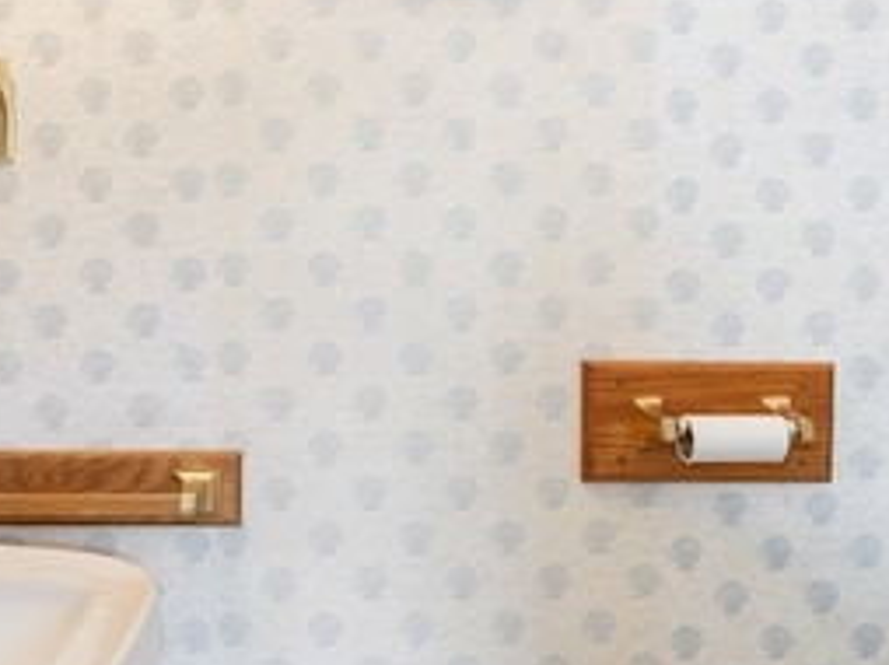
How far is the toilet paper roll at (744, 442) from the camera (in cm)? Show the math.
Edges: (679, 439), (795, 439)
Actual size ≈ 13.3 cm
Apparent size = 795 - 679 = 116 px
Focal length ≈ 960 px
Distance from the camera = focal length * actual size / apparent size = 960 * 13.3 / 116 = 110.1 cm
